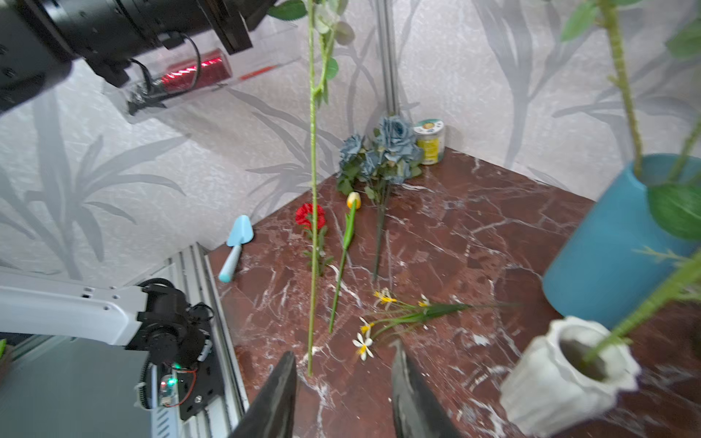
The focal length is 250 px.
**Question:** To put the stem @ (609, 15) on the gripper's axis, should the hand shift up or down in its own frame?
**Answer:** In gripper coordinates, pointing straight at the stem @ (609, 15) requires the gripper to move up.

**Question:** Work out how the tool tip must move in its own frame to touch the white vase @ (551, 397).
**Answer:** Shift 0.174 m to the right, 0.127 m down and 0.061 m forward.

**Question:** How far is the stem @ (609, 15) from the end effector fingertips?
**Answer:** The stem @ (609, 15) is 0.328 m away.

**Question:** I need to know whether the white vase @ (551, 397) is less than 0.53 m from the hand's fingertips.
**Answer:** Yes

